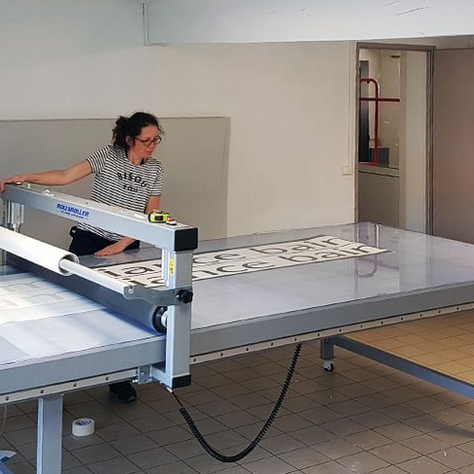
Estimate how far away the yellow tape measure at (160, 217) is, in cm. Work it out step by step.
Edge pixels: (147, 217), (170, 217)
True size ≈ 7.3 cm
Apparent size = 170 - 147 = 23 px
Focal length ≈ 920 px
Distance = focal length × true size / apparent size = 920 × 7.3 / 23 = 292.0 cm
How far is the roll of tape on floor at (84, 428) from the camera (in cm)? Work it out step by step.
Edge pixels: (71, 427), (94, 427)
True size ≈ 11.1 cm
Apparent size = 94 - 71 = 23 px
Distance = focal length × true size / apparent size = 920 × 11.1 / 23 = 444.0 cm
